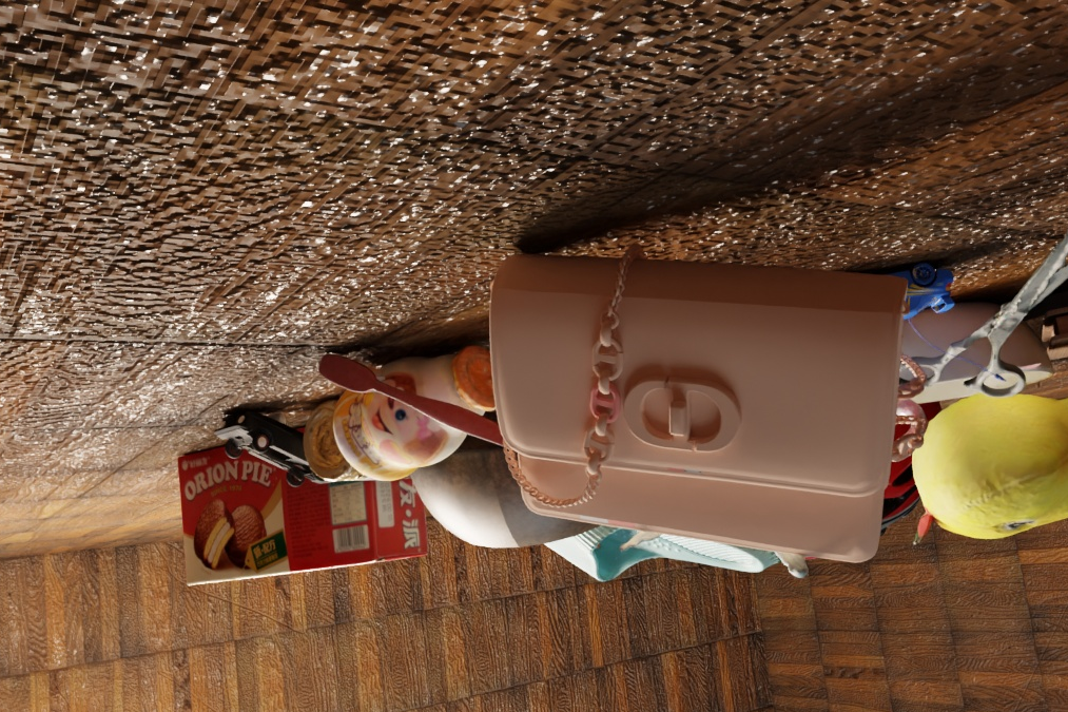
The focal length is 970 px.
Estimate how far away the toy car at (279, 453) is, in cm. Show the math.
Opposite edges: (217, 430), (328, 482)
True size ≈ 8.7 cm
Size in pixels = √((328 - 217)² + (482 - 430)²) = 123 px
Depth = focal length · true size / size in pixels = 970 · 8.7 / 123 = 68.6 cm
